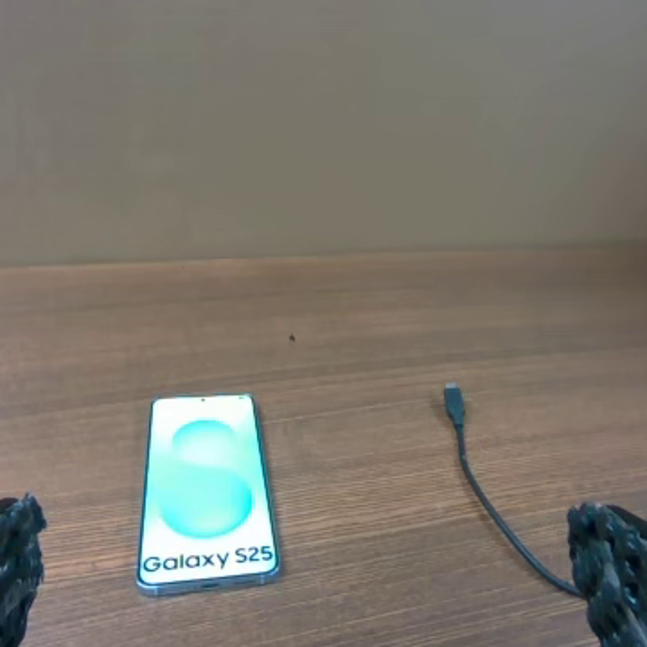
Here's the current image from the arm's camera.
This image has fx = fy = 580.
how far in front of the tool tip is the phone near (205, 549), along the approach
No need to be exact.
around 14 centimeters
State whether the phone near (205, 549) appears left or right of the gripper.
left
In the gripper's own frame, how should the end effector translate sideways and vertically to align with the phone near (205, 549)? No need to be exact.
6 centimeters to the left / 16 centimeters down
